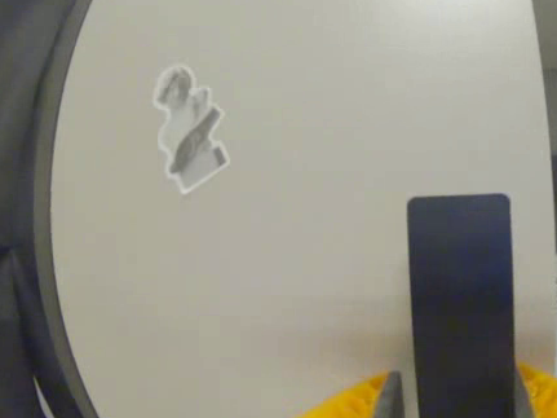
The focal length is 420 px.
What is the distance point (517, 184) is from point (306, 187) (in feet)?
0.259

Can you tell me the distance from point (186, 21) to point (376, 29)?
100 millimetres

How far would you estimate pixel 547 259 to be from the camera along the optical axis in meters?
0.122

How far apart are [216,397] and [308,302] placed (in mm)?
78

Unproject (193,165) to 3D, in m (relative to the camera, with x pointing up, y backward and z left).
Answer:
(0.020, -0.180, 0.039)

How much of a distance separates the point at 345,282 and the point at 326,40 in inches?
4.34

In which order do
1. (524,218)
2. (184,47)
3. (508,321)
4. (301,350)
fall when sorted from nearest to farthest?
1. (508,321)
2. (524,218)
3. (301,350)
4. (184,47)

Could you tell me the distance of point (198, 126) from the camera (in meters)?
0.180

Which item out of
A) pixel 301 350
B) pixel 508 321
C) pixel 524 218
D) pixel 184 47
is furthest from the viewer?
pixel 184 47

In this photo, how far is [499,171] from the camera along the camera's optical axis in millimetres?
129

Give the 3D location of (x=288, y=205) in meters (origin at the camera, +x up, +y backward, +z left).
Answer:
(0.002, -0.162, -0.004)

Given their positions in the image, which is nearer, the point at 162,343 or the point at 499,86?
the point at 499,86

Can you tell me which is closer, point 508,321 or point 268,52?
point 508,321

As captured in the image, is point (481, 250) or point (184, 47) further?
point (184, 47)

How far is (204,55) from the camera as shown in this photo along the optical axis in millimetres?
182

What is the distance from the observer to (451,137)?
0.449 ft

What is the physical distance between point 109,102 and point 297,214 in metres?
0.129

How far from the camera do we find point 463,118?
0.135 meters

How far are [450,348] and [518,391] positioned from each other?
0.081 ft

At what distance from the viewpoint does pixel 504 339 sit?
0.324ft

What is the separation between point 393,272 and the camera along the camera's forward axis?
0.145m

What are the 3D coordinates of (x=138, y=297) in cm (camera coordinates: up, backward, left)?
(-4.8, -19.4, 7.2)

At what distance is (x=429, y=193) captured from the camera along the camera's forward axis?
0.456 ft
